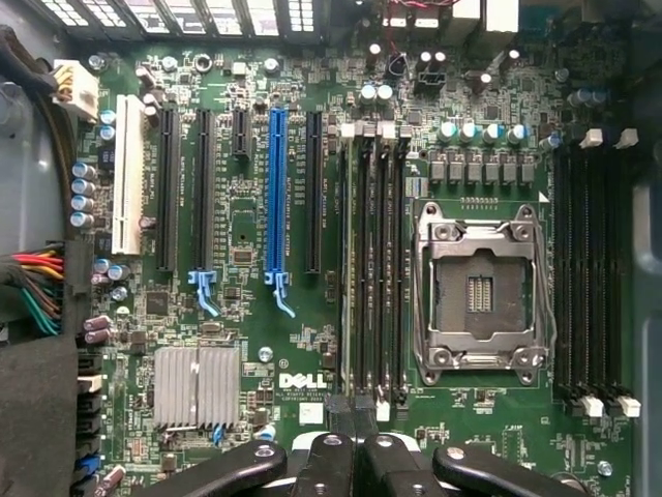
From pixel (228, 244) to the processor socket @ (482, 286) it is 15 centimeters.
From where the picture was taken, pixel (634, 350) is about 23 centimeters away.
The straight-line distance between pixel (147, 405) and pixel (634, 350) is 28 centimeters.
